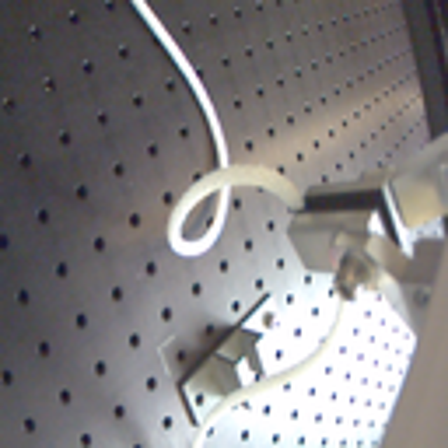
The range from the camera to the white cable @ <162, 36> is 218 mm.
